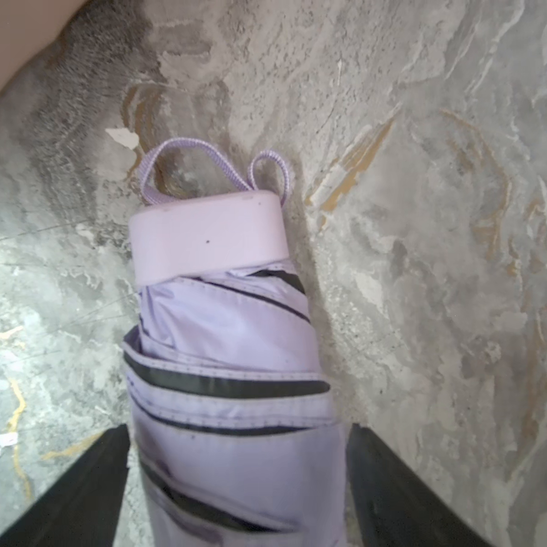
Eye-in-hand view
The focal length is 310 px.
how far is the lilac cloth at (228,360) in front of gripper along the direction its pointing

Approximately 1.1 centimeters

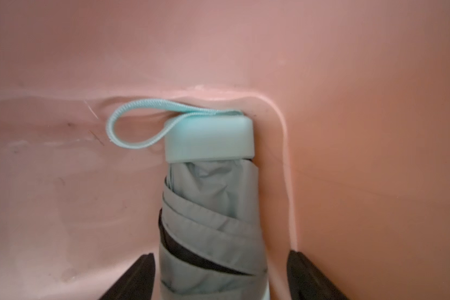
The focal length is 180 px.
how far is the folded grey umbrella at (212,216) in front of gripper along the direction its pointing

Approximately 0.8 centimeters

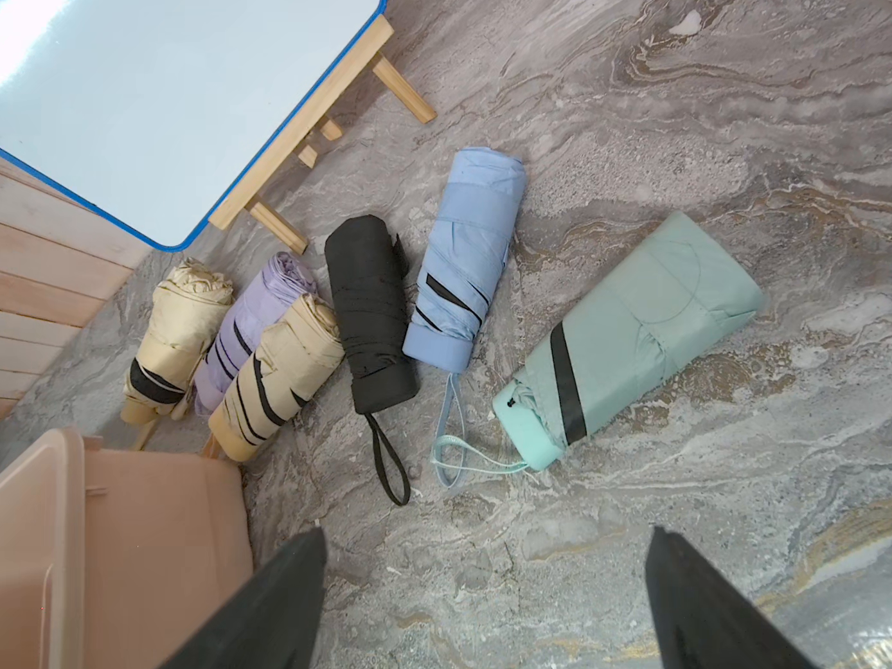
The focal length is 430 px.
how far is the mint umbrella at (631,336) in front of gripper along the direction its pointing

Approximately 15.3 centimeters

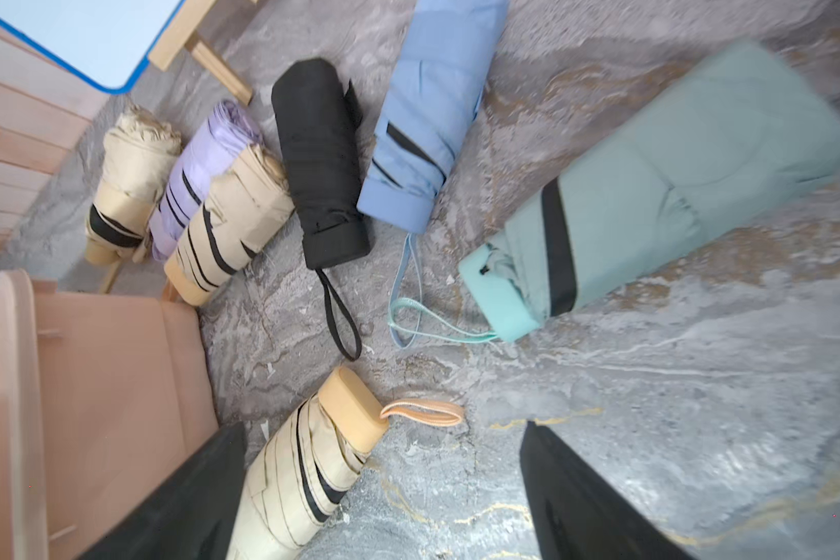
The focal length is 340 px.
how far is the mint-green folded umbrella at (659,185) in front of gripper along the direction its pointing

Approximately 9.3 centimeters

